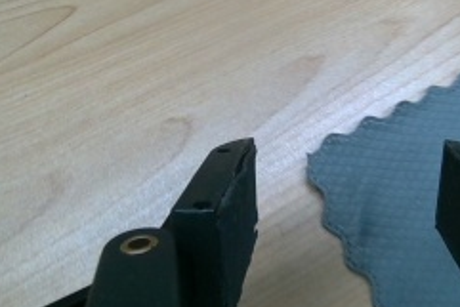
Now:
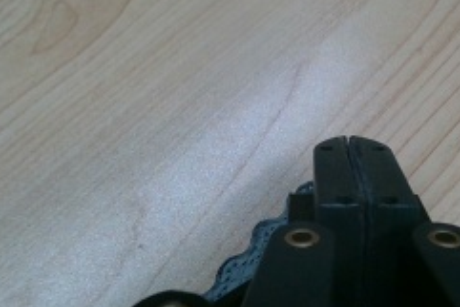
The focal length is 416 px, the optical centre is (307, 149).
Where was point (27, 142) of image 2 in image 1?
out of view
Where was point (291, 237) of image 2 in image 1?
on the gripper
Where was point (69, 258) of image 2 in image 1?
out of view
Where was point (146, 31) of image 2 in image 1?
out of view
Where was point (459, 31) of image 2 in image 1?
out of view
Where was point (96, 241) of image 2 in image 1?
out of view
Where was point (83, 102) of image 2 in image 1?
out of view
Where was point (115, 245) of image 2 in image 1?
out of view
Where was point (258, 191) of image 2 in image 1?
out of view
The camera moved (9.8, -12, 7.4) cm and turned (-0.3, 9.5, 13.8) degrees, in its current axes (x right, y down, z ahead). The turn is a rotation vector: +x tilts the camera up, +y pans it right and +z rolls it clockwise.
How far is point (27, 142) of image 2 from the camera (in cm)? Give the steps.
Match in image 1: out of view, so can't triangulate
Estimated depth ≈ 11.7 cm
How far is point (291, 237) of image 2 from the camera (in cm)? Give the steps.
Match in image 1: it moves with the camera, so can't triangulate
Estimated depth ≈ 7.3 cm
